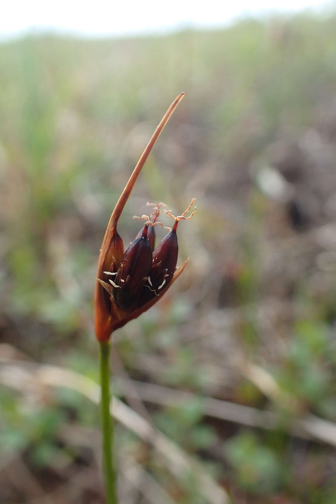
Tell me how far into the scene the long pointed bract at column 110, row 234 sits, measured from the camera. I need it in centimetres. 4
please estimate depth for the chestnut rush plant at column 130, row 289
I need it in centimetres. 4
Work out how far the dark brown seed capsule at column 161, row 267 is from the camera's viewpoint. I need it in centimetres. 5
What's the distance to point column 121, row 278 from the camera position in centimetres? 4
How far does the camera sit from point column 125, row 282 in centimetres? 4
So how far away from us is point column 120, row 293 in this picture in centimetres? 4
